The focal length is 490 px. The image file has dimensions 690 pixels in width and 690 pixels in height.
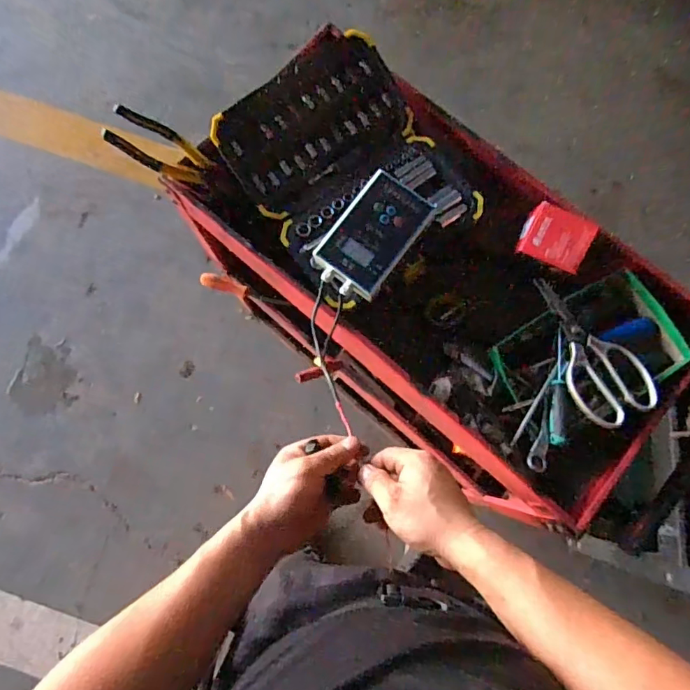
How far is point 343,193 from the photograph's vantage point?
2.194ft

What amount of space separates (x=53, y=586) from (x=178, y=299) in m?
0.791

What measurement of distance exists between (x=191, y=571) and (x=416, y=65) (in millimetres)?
1672

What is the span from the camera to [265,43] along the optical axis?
5.099ft

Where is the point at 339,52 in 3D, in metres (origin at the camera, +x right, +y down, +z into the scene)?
(-0.008, -0.395, 0.658)

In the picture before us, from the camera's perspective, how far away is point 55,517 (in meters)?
1.260

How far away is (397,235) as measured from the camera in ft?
2.019

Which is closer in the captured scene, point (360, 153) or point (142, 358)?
point (360, 153)

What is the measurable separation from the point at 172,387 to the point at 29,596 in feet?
1.982

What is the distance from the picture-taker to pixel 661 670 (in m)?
0.291

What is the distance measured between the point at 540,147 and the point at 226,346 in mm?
1193

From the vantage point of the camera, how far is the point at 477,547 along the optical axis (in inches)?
14.88

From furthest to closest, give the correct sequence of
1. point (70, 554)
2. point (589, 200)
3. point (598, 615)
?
point (589, 200) → point (70, 554) → point (598, 615)

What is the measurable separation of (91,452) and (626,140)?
1744 millimetres

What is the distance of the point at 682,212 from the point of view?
1.373 m

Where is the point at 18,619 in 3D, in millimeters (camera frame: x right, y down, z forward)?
(-818, 689, 1222)

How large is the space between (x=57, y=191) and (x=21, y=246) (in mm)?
190

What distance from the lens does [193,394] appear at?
52.13 inches

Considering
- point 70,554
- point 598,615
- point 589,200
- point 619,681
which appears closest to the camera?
point 619,681

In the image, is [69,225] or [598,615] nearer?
[598,615]

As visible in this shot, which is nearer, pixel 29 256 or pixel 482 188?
pixel 482 188

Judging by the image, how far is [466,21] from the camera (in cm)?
147.6

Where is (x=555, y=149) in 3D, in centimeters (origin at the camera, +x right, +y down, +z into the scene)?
(67.8, -63.1, 157.0)
